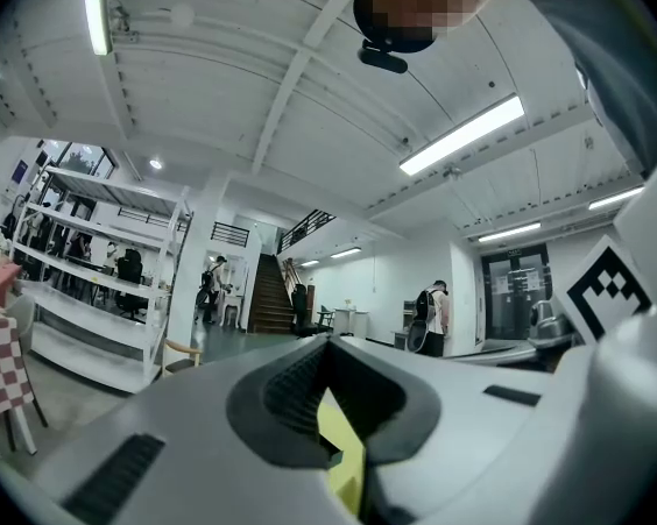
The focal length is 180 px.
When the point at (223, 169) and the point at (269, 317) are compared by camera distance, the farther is the point at (269, 317).
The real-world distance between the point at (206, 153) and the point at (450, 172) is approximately 2.75 m.
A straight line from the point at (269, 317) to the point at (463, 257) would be 4.36 m long.
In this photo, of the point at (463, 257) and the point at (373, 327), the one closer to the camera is the point at (463, 257).
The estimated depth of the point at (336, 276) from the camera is 5.08 m.
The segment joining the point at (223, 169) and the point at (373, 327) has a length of 3.99 m.
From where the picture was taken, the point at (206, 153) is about 1.65 m away.
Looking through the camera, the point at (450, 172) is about 1.42 m away.
